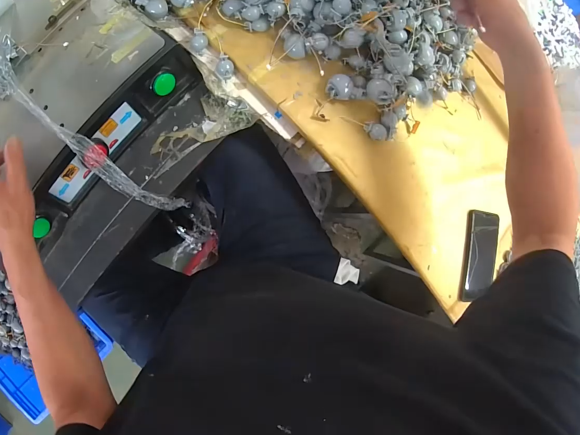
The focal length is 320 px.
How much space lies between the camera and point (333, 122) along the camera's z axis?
1.406 ft

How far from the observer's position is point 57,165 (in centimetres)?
34.4

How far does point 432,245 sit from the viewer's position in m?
0.472

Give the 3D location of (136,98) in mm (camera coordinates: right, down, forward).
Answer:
(-211, -170, 392)

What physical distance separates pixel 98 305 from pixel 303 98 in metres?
0.471

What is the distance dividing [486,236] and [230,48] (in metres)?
0.507

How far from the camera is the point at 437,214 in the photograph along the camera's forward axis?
471mm

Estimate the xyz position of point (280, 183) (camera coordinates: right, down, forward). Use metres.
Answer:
(-0.015, -0.056, 0.524)

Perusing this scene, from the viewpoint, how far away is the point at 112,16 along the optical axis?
0.347 metres

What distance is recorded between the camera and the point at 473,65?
486 mm

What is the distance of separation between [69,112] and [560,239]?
0.602m

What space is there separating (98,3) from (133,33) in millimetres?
98

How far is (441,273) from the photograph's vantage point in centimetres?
47.6

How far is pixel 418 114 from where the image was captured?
46.2cm

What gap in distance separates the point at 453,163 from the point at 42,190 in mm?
624

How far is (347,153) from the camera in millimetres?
436

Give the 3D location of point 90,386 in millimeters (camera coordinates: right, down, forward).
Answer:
(-232, 200, 286)

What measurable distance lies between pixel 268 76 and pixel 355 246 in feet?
3.171
